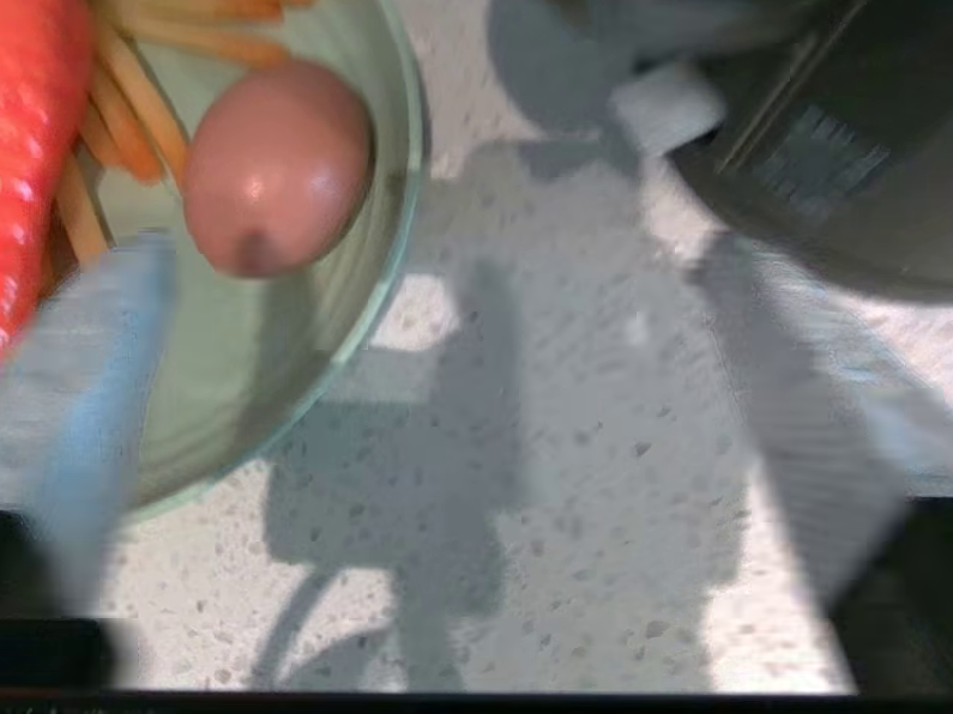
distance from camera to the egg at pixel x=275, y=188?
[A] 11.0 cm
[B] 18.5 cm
B
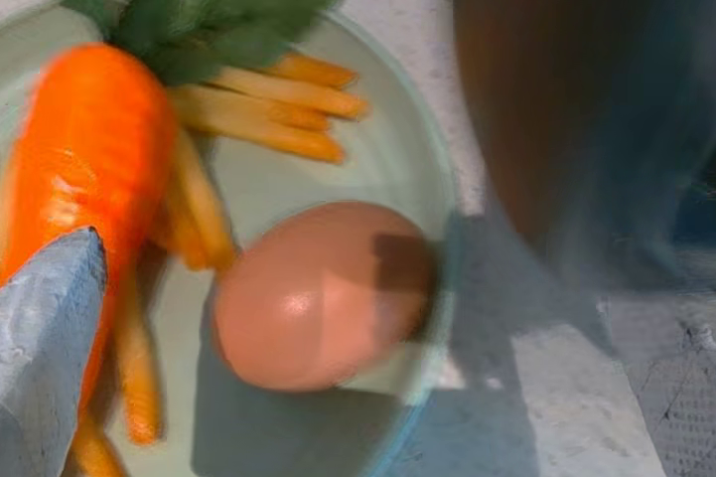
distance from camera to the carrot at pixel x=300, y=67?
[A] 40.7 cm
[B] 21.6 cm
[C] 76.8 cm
B
